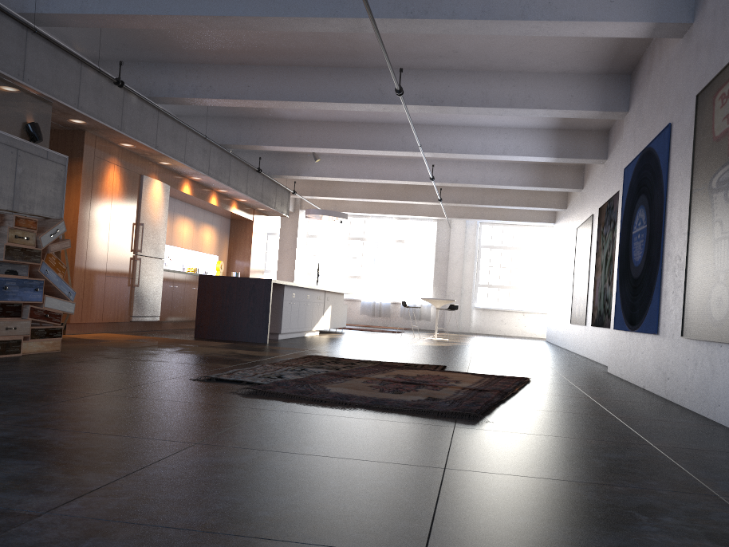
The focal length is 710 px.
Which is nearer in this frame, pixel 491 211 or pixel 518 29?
pixel 518 29

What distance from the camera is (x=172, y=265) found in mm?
14177

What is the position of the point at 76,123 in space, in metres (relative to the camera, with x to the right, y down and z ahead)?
(-3.66, -1.90, 9.17)

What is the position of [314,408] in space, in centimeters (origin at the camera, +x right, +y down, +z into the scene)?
(-31, 84, 440)

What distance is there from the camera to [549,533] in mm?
2150

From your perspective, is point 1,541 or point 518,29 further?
point 518,29

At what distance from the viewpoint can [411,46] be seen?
899 centimetres

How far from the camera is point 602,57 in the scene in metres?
8.83

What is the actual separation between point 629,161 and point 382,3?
3.98m

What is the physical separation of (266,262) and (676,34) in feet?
63.8

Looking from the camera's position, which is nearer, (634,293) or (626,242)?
(634,293)

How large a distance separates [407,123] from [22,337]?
8070 millimetres

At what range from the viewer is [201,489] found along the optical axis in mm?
2406

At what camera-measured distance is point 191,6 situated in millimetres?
7287

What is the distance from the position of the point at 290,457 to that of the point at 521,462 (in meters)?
1.05

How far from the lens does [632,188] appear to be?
8.59 meters

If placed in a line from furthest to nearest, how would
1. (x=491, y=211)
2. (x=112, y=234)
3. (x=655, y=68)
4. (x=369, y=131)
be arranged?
(x=491, y=211) > (x=369, y=131) > (x=112, y=234) > (x=655, y=68)

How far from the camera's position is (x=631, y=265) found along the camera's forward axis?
8349mm

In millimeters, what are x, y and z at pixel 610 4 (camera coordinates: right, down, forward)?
(2296, -2512, 6600)

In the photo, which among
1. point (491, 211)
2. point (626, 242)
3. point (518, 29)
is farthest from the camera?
point (491, 211)

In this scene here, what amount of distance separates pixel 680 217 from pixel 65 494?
5781 millimetres

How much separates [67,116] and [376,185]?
1062 cm

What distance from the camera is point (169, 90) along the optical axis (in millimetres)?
10391
